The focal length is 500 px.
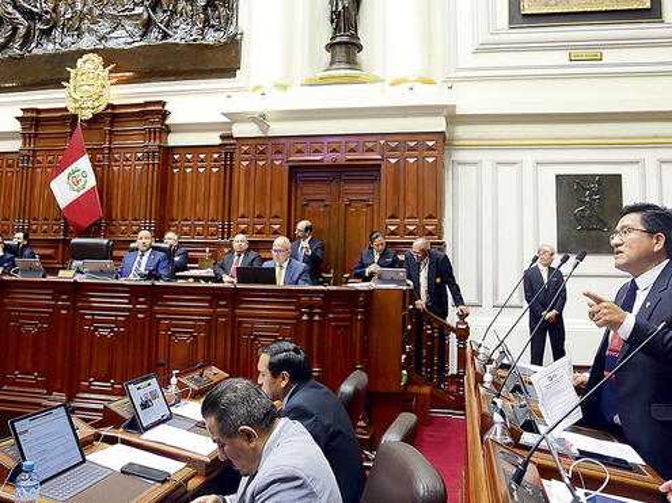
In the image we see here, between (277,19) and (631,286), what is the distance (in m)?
6.26

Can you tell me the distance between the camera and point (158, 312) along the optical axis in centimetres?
367

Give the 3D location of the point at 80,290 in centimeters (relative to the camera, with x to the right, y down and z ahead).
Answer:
(-194, 30, 377)

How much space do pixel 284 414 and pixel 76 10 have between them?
27.5ft

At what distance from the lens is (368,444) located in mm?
3398

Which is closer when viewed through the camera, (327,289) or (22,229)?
(327,289)

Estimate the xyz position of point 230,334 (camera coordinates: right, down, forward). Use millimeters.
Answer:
(-756, 591, 3553)

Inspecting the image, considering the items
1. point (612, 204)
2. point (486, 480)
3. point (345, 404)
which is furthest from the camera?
point (612, 204)

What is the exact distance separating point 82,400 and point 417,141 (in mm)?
4680

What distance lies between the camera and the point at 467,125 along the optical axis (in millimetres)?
6631

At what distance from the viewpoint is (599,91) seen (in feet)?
20.9

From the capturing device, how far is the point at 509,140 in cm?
652

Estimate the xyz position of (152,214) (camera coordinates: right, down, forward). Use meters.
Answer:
(-2.61, -0.52, 7.07)

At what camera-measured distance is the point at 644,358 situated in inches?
68.5

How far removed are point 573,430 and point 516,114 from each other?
5400 mm

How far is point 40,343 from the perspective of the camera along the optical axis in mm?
3737

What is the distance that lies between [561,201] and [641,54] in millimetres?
2088

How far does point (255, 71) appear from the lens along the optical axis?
23.1ft

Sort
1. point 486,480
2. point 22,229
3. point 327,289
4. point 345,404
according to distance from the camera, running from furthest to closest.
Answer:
point 22,229 → point 327,289 → point 345,404 → point 486,480

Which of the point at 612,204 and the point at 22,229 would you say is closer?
the point at 612,204

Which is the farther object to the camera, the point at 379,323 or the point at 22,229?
the point at 22,229

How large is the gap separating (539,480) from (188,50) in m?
7.60

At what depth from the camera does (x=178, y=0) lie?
24.7 ft
